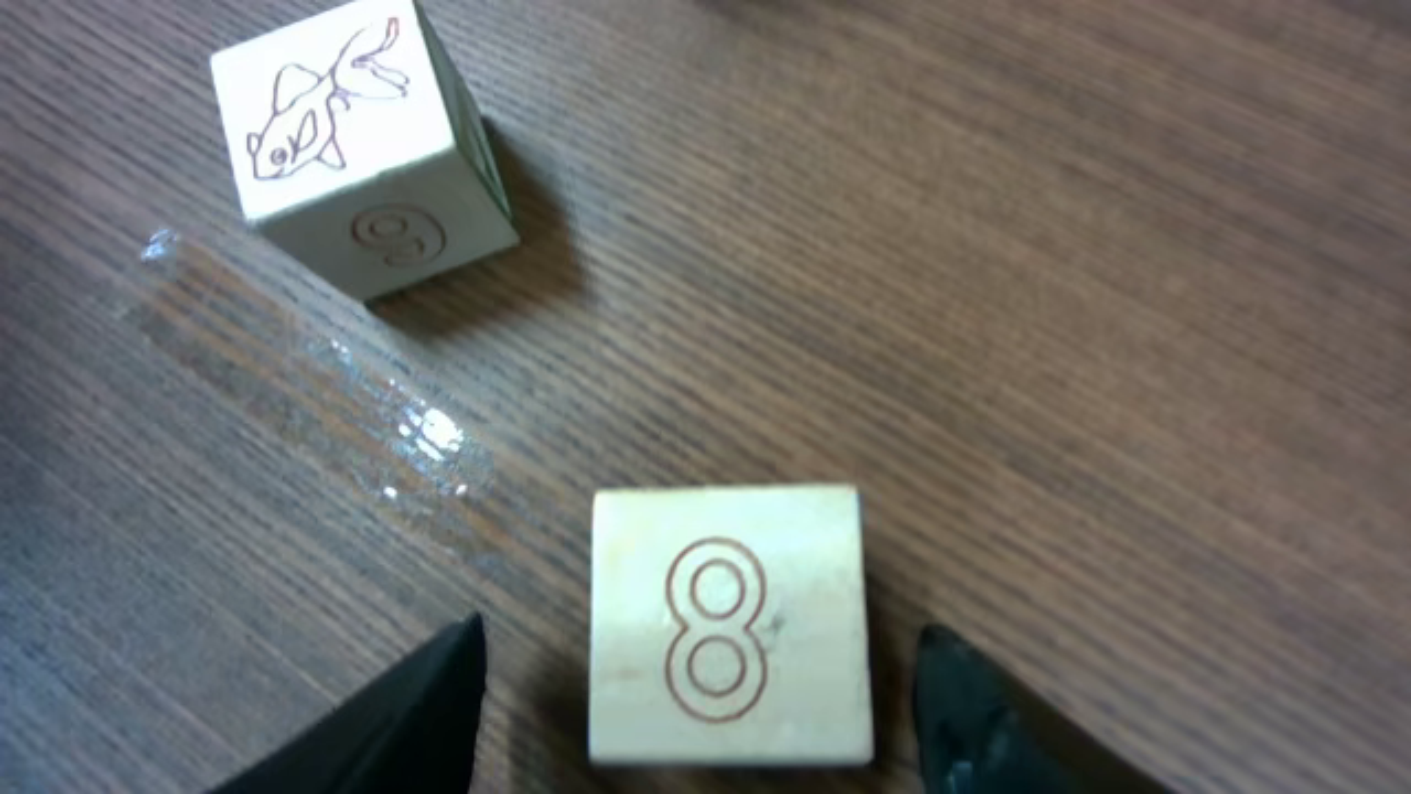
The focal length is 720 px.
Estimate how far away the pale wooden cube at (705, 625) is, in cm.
7.9
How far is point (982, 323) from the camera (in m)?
0.114
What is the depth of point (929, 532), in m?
0.107
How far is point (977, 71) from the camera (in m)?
0.125
